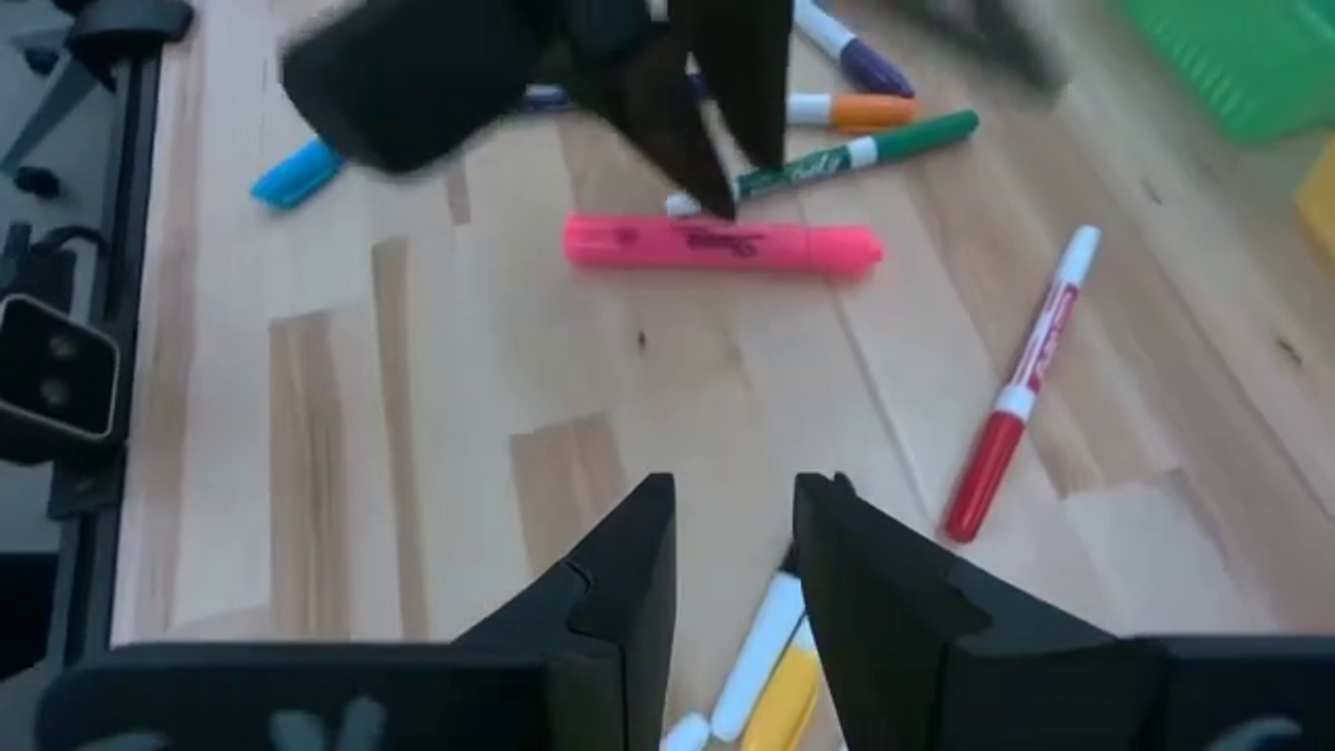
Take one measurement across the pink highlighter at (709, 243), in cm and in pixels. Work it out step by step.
Actual size ≈ 12.1 cm
Edges: (564, 238), (882, 251)
Apparent size = √((882 - 564)² + (251 - 238)²) = 318 px
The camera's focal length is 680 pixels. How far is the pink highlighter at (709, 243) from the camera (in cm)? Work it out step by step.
Depth = focal length × actual size / apparent size = 680 × 12.1 / 318 = 25.9 cm
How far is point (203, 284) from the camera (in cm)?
28.2
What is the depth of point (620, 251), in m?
0.26
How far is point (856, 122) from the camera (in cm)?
28.8
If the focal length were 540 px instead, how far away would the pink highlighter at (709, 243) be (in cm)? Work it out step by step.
Depth = focal length × actual size / apparent size = 540 × 12.1 / 318 = 20.5 cm
